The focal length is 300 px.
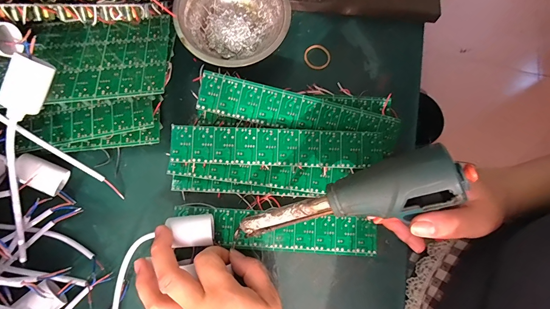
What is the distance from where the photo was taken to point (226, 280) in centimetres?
23.9

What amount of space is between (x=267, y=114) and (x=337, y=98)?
0.263 feet

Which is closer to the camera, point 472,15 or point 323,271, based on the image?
point 323,271

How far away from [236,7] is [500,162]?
1402 mm

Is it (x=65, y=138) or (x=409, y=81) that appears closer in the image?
(x=65, y=138)

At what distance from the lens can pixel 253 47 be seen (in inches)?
14.57

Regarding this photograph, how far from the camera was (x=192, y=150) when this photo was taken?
282 mm

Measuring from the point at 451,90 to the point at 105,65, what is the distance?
141.6 centimetres

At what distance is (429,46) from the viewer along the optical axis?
1.300 meters

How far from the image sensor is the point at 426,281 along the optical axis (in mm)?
324

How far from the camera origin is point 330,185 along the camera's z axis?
231 mm

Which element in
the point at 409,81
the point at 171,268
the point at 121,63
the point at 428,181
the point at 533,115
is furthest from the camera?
the point at 533,115

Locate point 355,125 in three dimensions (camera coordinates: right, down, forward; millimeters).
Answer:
(81, -30, 309)

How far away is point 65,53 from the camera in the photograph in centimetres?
28.8

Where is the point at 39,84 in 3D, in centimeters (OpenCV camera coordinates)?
(-19.3, -5.7, 23.7)

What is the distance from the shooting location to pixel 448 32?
4.255ft

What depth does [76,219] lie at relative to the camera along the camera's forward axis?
300 millimetres

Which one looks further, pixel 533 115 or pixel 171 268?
pixel 533 115

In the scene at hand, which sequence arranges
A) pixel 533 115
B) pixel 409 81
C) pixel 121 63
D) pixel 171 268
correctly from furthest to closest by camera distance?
pixel 533 115, pixel 409 81, pixel 121 63, pixel 171 268

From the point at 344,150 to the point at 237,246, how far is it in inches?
5.58

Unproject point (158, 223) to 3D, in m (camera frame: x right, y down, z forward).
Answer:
(-0.122, 0.072, 0.305)

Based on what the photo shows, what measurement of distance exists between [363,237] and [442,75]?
4.219ft

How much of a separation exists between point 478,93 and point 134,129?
146.0 centimetres
